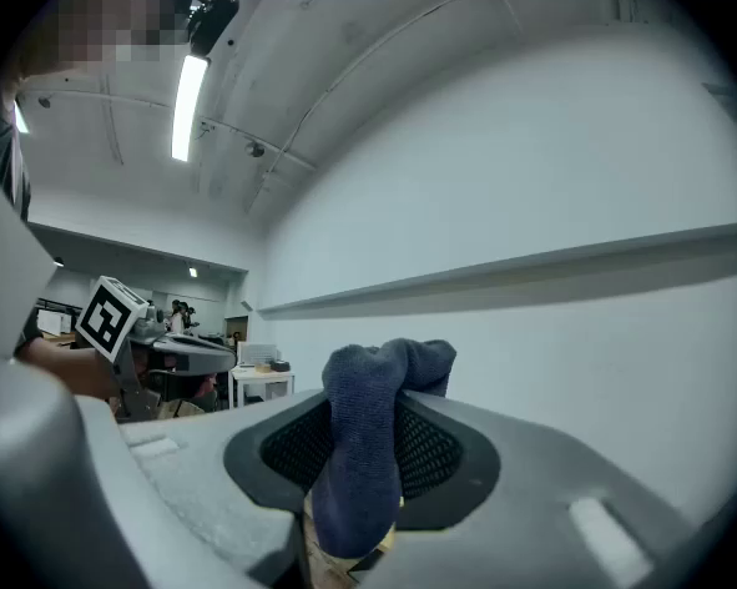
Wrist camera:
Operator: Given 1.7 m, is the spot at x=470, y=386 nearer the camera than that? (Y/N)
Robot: Y
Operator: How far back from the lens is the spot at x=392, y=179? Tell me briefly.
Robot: It's about 1.05 m away.
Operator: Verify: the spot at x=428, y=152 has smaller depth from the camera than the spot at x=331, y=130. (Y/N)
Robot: Y
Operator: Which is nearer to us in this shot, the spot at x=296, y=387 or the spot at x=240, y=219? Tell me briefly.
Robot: It looks like the spot at x=296, y=387 is nearer.
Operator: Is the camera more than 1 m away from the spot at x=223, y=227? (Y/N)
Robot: Y
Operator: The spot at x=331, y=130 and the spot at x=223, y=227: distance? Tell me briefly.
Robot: That's roughly 2.11 m.
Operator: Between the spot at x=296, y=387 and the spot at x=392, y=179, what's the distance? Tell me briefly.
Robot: ~1.97 m
